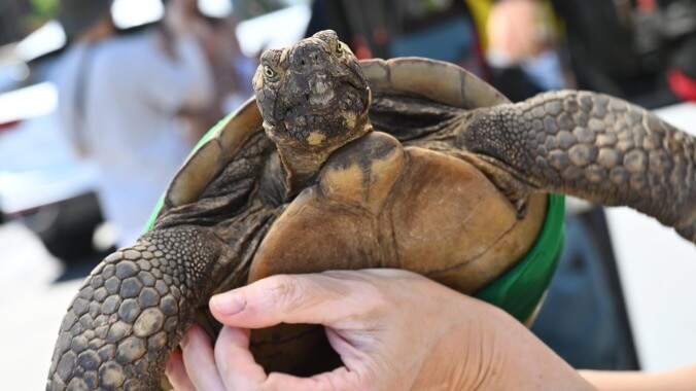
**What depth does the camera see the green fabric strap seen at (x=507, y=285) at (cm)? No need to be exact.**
52cm

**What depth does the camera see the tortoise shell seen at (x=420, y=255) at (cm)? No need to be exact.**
50cm

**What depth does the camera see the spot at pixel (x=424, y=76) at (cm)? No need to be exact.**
52cm

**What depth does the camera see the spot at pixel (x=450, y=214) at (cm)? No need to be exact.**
50cm

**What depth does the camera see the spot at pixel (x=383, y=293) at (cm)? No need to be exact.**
47cm

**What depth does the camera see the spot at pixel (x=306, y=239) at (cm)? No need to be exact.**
49cm

